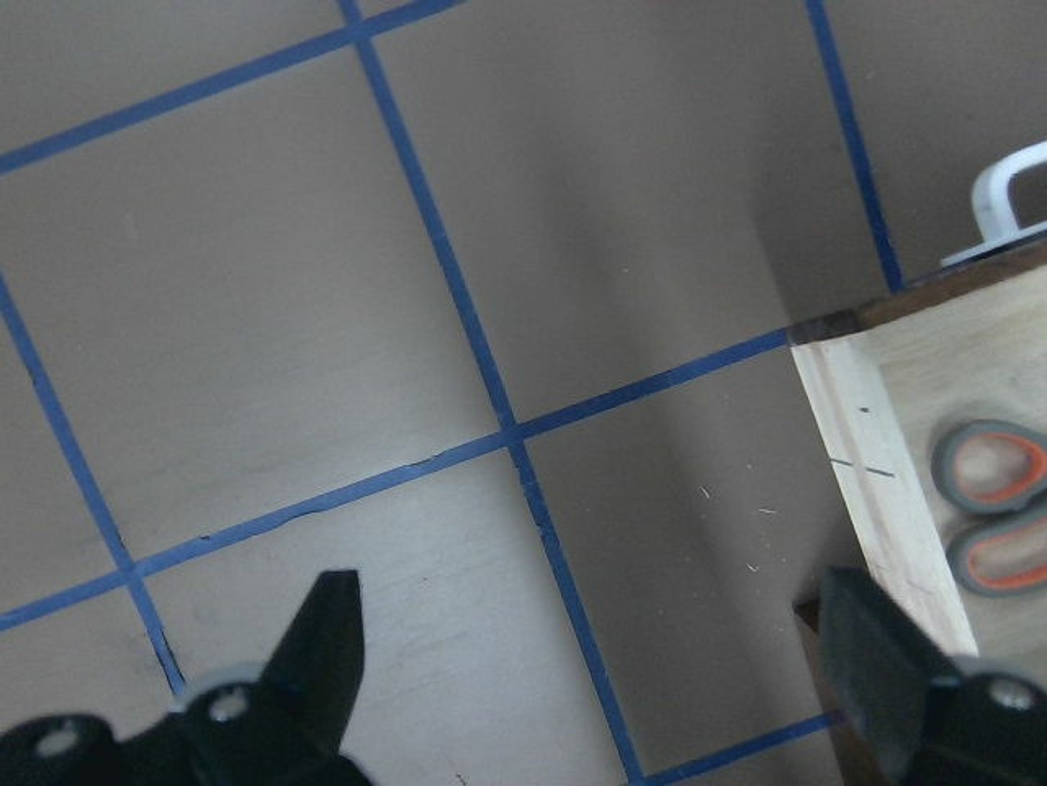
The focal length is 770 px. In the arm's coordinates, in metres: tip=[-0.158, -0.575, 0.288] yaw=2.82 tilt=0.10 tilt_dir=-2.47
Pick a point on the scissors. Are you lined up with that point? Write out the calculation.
Scissors: pixel (990, 462)
Where the gripper would land: (541, 398)
Error right in the image ≈ 0.193 m
Error up in the image ≈ -0.016 m
Image right, in the arm's axes = (cos(yaw), sin(yaw)) = (cos(2.82), sin(2.82)) = (-0.949, 0.316)
Image up, in the arm's axes = (-sin(yaw), cos(yaw)) = (-0.316, -0.949)
Move = error right * image right + error up * image up = 0.193 * (-0.949, 0.316) + (-0.016) * (-0.316, -0.949) = (-0.178, 0.076) m
Target = tip + move = (-0.158, -0.575) + (-0.178, 0.076) = (-0.336, -0.499) m
Distance to move = sqrt((-0.178)^2 + 0.076^2) = 0.194 m
Lined up (within 0.02 m)? 0.194 >= 0.02, so no
